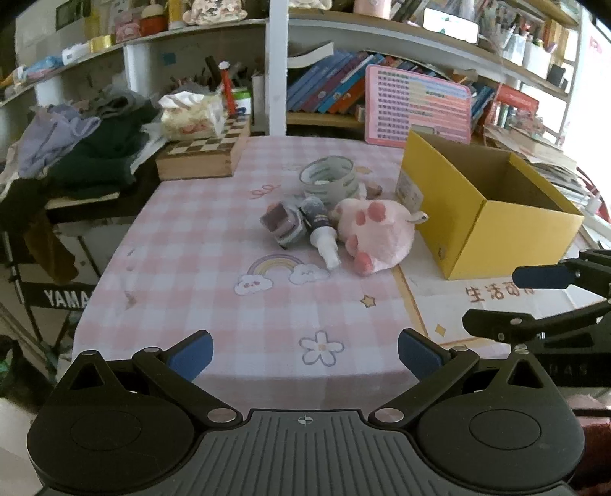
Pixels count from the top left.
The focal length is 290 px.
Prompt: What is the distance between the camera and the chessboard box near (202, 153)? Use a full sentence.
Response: The picture puts the chessboard box near (202, 153) at a depth of 18.2 inches.

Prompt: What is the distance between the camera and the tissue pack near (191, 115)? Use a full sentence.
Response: The picture puts the tissue pack near (191, 115) at a depth of 18.3 inches.

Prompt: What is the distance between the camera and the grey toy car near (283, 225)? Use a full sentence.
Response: The picture puts the grey toy car near (283, 225) at a depth of 12.6 inches.

